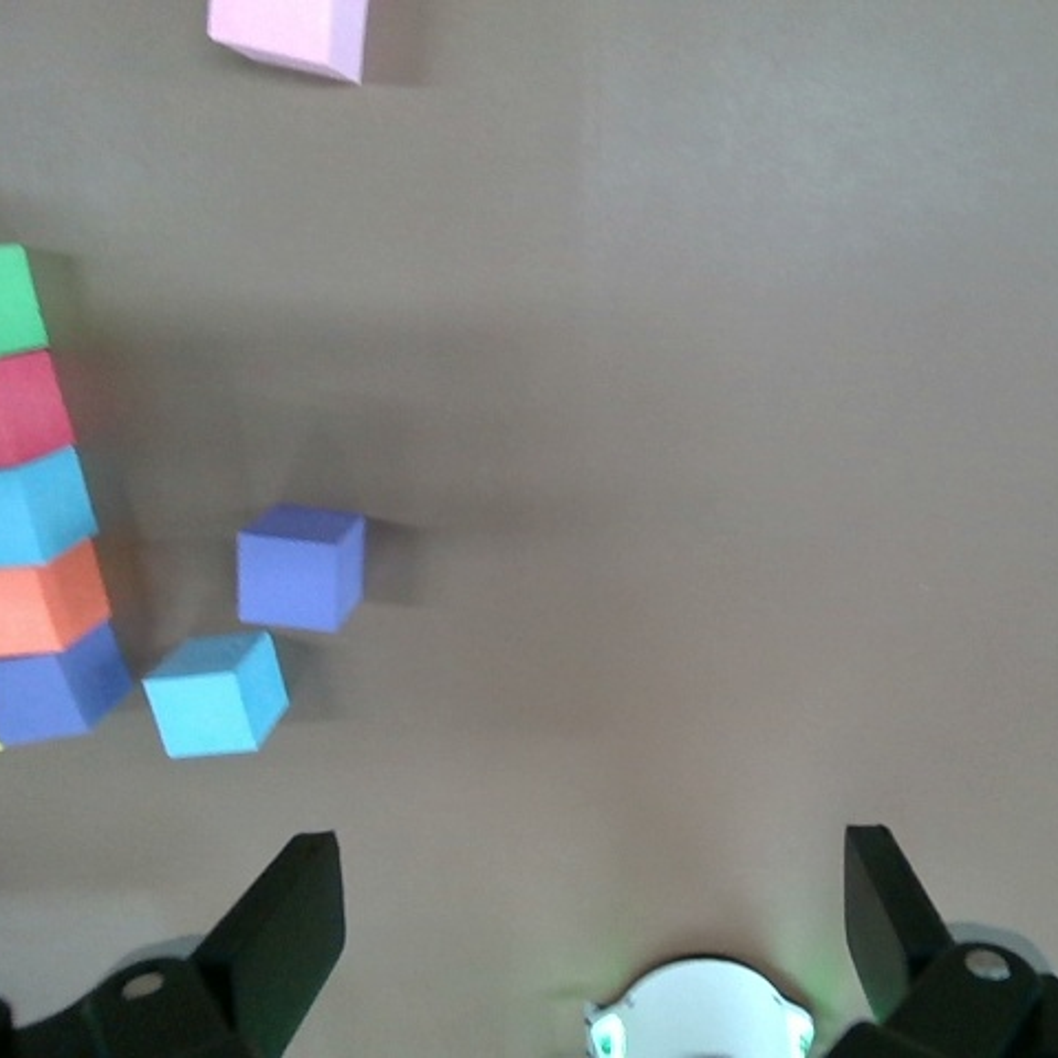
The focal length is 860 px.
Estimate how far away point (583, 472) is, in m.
0.572
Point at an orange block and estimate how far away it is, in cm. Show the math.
Position in the image: (12, 611)
Edge pixels: (18, 566), (37, 653)
Span in pixels = sqrt((37 - 18)^2 + (653 - 566)^2) = 89 px
True span ≈ 5.8 cm
Distance = focal length * true span / span in pixels = 860 * 5.8 / 89 = 56.0 cm
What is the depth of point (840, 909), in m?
0.705
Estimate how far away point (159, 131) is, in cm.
49.4
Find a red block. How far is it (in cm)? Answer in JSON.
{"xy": [1, 406], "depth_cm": 49.3}
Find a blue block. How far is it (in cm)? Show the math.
Position in the image: (305, 552)
Edge pixels: (239, 565), (363, 571)
Span in pixels = sqrt((363 - 239)^2 + (571 - 565)^2) = 124 px
True span ≈ 7.5 cm
Distance = focal length * true span / span in pixels = 860 * 7.5 / 124 = 52.0 cm
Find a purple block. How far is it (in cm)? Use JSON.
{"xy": [40, 695], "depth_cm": 54.7}
